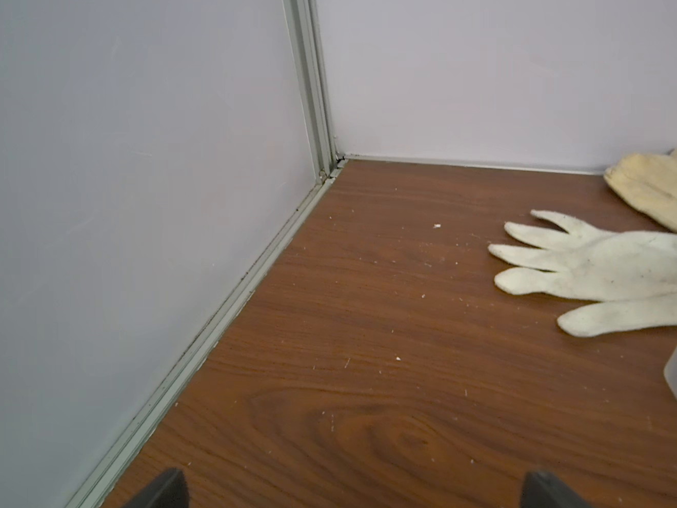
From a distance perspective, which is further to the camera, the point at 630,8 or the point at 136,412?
the point at 630,8

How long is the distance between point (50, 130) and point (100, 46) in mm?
70

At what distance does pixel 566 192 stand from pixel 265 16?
1.325 ft

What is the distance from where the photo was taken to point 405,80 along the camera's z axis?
1.633 feet

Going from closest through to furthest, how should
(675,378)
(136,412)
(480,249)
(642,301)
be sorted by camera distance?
(675,378)
(642,301)
(136,412)
(480,249)

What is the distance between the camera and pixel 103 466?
263 mm

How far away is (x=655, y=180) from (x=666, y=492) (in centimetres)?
34.8

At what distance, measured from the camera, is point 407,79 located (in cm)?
49.5

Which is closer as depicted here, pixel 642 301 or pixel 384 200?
pixel 642 301

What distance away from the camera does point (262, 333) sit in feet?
1.028

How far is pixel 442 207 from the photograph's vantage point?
41.9cm

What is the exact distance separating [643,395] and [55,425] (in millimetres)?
416

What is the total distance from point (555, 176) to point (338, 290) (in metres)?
0.319

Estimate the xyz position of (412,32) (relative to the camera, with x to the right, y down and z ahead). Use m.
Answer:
(0.098, -0.268, 0.463)

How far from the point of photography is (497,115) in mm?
471

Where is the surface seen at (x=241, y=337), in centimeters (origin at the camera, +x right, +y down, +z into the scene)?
(-8.8, 7.3, 31.6)

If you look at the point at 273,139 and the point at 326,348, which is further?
the point at 273,139

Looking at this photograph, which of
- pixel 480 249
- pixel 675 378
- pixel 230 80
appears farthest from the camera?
pixel 230 80

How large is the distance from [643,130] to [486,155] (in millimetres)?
176

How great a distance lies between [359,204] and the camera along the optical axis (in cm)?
45.0

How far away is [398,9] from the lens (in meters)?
0.457

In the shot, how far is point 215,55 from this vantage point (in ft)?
1.196

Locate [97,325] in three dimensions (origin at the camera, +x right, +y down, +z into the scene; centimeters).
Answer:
(-19.1, 5.4, 27.7)
